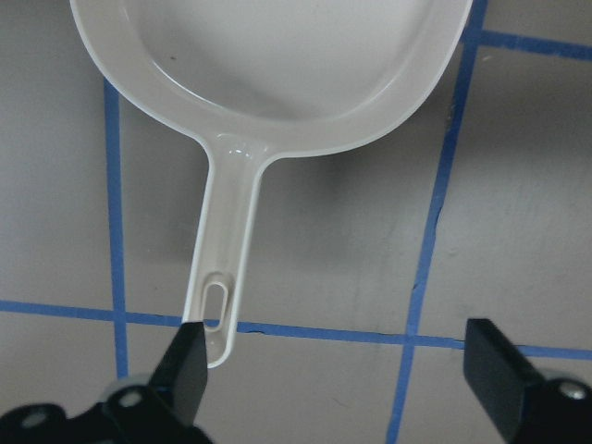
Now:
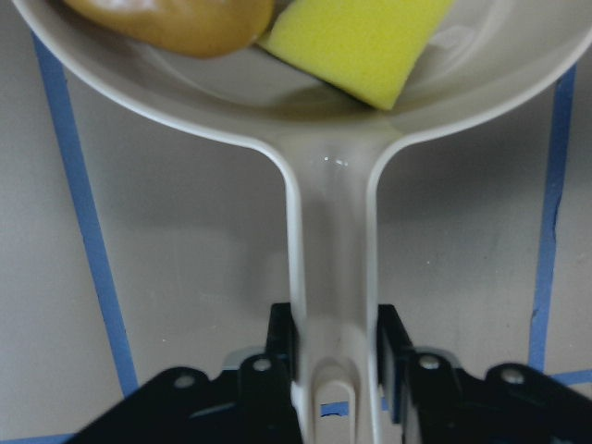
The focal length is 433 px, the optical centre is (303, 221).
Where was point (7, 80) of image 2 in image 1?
[81, 52]
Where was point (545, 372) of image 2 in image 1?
[418, 332]
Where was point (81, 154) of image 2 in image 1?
[119, 110]
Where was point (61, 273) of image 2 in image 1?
[88, 189]
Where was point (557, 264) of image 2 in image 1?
[434, 253]
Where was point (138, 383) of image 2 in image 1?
[125, 279]
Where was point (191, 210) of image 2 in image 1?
[185, 163]
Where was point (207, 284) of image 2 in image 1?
[187, 217]
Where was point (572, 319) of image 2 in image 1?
[441, 296]
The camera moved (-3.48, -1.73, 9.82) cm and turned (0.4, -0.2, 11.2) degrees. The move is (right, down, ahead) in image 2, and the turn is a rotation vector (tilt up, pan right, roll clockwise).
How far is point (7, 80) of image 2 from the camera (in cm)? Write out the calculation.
Same point in image 1: (81, 52)
Lens distortion: small
Without the rotation = (81, 52) rotated by (-0.4, 0.2, -11.2) degrees = (55, 102)
Shift in x = 55 − 7 = 48 px
Pixels from centre = 55 − 303 = -248 px
Depth = (focal length × move right − pixels from centre × move ahead) ÷ shift = (433 × (-3.48) − (-248) × 9.82) ÷ 48 = (-1506.84 − (-2435.36)) ÷ 48 = 928.52 ÷ 48 = 19.3 cm
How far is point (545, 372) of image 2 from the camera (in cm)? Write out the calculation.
Same point in image 1: (418, 332)
Lens distortion: small
Without the rotation = (418, 332) rotated by (-0.4, 0.2, -11.2) degrees = (440, 311)
Shift in x = 440 − 545 = -105 px
Pixels from centre = 440 − 303 = 137 px
Depth = (focal length × move right − pixels from centre × move ahead) ÷ shift = (433 × (-3.48) − 137 × 9.82) ÷ (-105) = (-1506.84 − 1345.34) ÷ (-105) = -2852.18 ÷ (-105) = 27.2 cm
